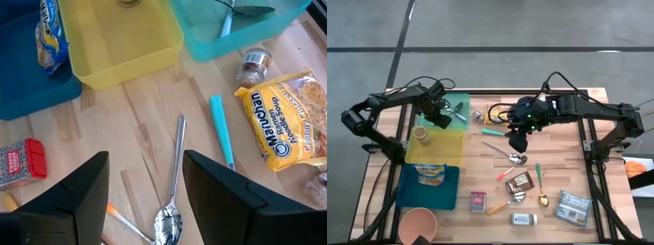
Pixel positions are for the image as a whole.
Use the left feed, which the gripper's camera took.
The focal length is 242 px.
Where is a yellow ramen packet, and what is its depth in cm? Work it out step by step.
Position in the image: (296, 128)
Opposite edges: (276, 78), (315, 165)
Apparent size = √((315 − 276)² + (165 − 78)²) = 95 px
True size ≈ 13.1 cm
Distance = focal length × true size / apparent size = 242 × 13.1 / 95 = 33.4 cm
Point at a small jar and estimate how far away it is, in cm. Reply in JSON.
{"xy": [254, 61], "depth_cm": 36.9}
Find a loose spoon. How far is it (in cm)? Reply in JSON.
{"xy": [172, 205], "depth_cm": 35.7}
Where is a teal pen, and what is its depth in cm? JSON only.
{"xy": [221, 132], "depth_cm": 37.2}
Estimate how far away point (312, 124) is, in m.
0.32
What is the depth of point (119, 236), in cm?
36.4
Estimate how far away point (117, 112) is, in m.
0.43
